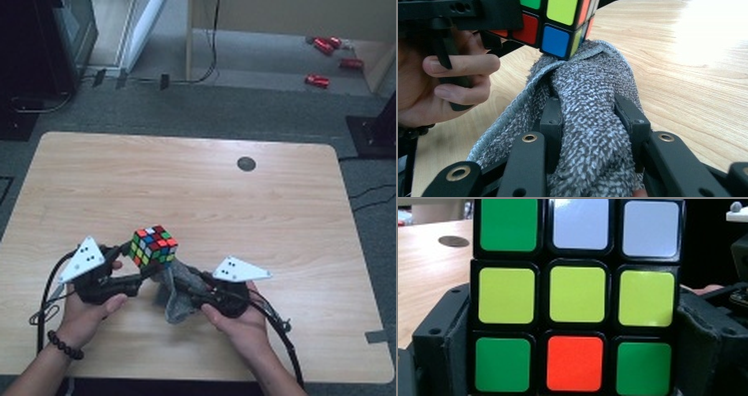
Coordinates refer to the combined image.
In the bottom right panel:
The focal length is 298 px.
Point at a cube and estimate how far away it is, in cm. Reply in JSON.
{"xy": [577, 294], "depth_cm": 8.4}
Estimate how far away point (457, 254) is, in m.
0.434
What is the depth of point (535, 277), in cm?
8.4
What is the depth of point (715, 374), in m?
0.068
